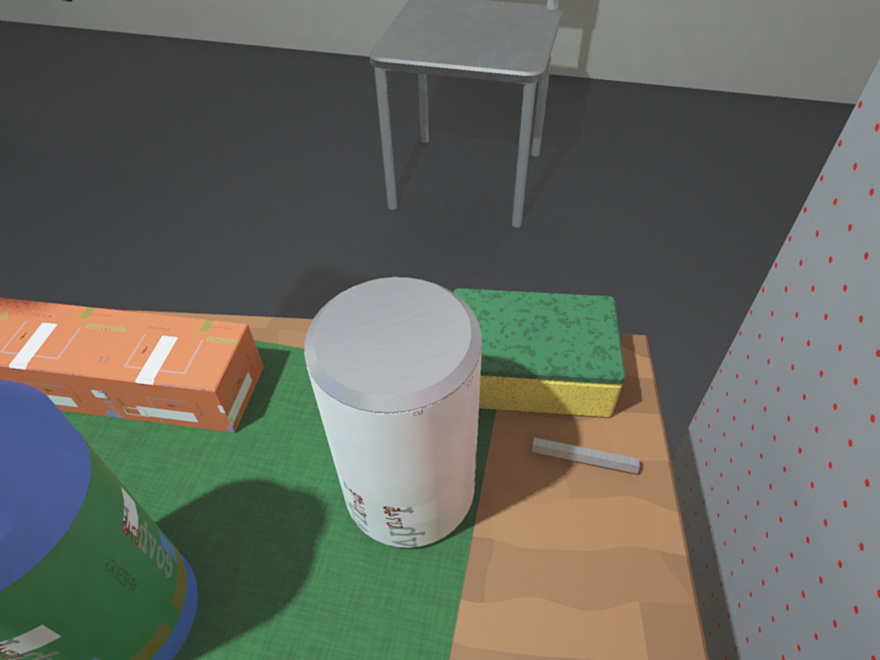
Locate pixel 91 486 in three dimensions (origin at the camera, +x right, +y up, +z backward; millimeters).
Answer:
(-113, -51, -199)

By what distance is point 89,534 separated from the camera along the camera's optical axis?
19.8 centimetres

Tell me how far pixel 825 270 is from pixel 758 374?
0.09 metres

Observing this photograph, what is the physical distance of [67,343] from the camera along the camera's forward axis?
0.34 m

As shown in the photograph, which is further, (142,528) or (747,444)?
(747,444)

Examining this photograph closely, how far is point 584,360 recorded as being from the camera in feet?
1.06

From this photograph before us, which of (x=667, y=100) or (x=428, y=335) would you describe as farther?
(x=667, y=100)

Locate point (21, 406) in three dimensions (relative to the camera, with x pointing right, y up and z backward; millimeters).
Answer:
(-124, -23, -182)

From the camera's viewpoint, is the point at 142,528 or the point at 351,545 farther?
the point at 351,545

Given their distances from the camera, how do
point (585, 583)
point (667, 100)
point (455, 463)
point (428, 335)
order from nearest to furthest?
1. point (428, 335)
2. point (455, 463)
3. point (585, 583)
4. point (667, 100)

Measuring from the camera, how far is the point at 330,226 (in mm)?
1804

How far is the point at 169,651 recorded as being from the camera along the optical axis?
0.857 ft

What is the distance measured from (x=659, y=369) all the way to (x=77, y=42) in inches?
109.95

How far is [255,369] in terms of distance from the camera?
1.181 ft

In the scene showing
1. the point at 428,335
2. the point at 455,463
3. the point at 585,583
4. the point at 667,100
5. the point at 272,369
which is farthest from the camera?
the point at 667,100

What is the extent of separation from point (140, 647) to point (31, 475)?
0.353 feet

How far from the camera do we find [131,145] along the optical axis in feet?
6.95

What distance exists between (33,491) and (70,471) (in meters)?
0.01

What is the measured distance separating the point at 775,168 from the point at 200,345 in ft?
6.86

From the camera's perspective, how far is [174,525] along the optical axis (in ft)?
1.00

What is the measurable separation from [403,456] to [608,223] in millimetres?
1683

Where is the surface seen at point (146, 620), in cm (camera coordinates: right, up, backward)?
(-11.4, -11.3, -23.9)

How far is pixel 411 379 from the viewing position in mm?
211
